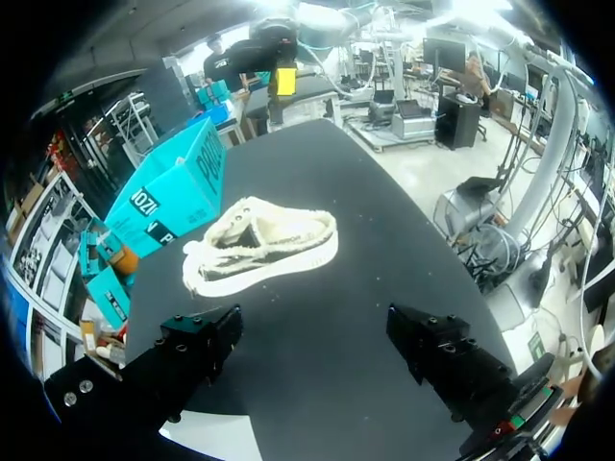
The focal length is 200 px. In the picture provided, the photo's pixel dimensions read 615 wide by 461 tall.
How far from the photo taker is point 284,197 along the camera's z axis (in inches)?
16.34

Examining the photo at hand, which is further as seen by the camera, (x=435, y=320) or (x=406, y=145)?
(x=406, y=145)

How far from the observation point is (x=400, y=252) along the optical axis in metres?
0.29

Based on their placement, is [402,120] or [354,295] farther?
[402,120]

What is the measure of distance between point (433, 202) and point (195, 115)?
1910 millimetres

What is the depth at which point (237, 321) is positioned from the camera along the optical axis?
9.7cm

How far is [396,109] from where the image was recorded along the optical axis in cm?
158.5

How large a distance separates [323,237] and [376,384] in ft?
0.67

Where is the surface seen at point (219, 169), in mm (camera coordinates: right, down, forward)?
(-270, -195, 519)

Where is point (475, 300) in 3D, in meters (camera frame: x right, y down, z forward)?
(0.231, 0.091, 0.212)

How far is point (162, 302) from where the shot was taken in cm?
31.0

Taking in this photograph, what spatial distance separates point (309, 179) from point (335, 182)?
0.06 m

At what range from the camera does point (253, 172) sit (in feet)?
1.67

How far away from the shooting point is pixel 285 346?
0.24m

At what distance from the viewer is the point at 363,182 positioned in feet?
1.31

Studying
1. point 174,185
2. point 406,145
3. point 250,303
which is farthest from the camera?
point 406,145

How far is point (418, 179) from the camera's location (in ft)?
4.66

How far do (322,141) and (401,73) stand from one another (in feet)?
5.84

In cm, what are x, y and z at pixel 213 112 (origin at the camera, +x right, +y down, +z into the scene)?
(-71.3, -89.0, 112.8)

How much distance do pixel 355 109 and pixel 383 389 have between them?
314.7 centimetres

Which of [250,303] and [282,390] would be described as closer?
[282,390]

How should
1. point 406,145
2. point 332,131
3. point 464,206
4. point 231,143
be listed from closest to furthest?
point 332,131 < point 464,206 < point 231,143 < point 406,145

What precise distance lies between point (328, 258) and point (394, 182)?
8.66 inches
